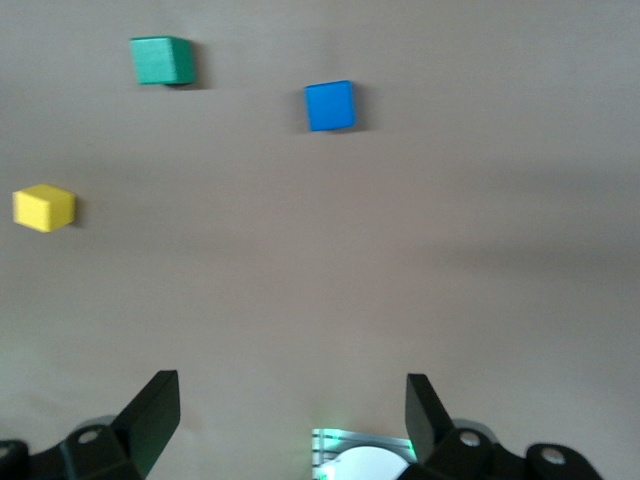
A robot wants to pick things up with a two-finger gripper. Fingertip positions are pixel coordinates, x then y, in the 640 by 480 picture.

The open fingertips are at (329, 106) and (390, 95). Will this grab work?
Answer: No

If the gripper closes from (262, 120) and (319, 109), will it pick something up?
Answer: No

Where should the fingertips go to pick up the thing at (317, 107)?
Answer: [[303, 109], [363, 100]]

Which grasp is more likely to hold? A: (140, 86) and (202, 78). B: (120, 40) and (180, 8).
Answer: A

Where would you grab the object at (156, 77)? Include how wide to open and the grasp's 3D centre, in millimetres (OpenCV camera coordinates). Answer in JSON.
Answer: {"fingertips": [[162, 31], [172, 91]], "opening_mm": 66, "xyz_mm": [-187, -218, 465]}

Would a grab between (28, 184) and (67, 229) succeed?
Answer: Yes

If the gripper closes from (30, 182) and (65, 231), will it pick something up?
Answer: Yes

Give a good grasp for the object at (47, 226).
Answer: [[49, 178], [52, 233]]

